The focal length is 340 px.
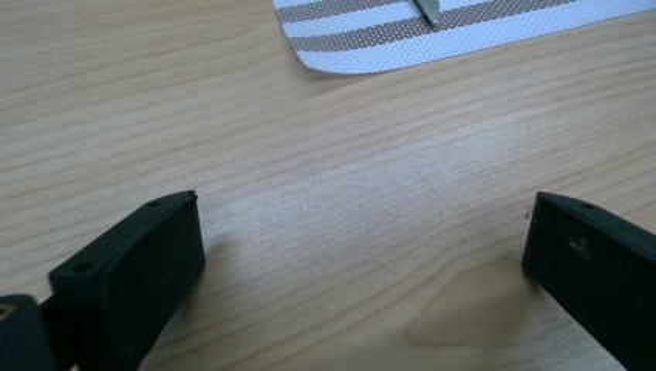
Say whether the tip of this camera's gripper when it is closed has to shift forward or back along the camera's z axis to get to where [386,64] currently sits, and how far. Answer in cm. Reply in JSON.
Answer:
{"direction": "forward", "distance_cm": 1.9}

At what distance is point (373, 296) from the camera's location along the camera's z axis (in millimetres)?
95

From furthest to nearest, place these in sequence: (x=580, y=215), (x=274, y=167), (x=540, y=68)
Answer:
(x=540, y=68) > (x=274, y=167) > (x=580, y=215)

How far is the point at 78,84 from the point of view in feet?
0.423

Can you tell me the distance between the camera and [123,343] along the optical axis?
2.39 inches

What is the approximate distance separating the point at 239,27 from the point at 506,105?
4.44 inches

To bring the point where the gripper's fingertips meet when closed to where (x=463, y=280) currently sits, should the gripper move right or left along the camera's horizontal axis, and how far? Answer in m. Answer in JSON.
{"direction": "right", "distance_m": 0.030}

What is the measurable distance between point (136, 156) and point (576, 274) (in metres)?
0.128

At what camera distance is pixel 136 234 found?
6.6cm

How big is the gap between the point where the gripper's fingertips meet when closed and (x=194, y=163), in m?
0.057

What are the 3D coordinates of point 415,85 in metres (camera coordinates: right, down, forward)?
(0.033, -0.039, 0.129)

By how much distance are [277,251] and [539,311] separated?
7.6cm

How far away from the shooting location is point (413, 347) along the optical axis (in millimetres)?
89

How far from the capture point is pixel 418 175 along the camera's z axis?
0.112 m

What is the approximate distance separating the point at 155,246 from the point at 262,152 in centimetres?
5.4

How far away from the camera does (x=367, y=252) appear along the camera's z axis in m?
0.101

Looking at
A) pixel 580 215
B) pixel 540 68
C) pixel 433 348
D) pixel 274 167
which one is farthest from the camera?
pixel 540 68

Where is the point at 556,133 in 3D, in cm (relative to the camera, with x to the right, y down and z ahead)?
(8.2, -1.9, 12.0)

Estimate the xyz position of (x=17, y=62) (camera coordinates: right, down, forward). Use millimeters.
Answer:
(-124, -49, 133)

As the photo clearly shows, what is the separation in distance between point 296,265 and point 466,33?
119mm

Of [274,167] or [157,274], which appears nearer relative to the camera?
[157,274]

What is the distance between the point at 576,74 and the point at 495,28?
3.7 centimetres

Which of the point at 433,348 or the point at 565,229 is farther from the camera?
the point at 433,348

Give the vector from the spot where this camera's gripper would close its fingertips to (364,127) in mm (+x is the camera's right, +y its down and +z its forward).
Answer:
(3, -28, 7)

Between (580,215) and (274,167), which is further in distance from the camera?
(274,167)

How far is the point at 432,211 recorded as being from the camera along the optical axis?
0.107 metres

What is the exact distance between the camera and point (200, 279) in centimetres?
9.7
